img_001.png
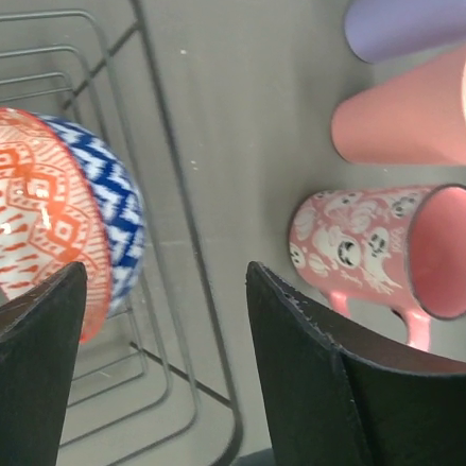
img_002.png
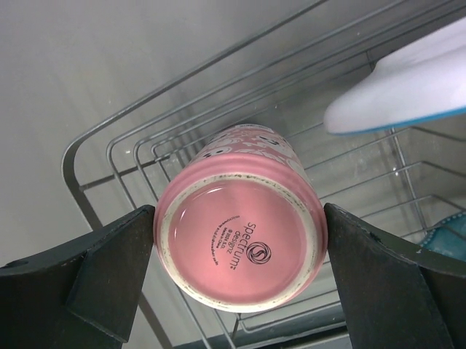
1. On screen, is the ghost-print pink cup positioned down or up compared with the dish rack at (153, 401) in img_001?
up
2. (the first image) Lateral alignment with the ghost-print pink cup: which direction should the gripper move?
right
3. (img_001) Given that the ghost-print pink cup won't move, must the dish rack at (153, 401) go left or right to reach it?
right
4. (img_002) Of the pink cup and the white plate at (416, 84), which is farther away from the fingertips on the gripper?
white plate
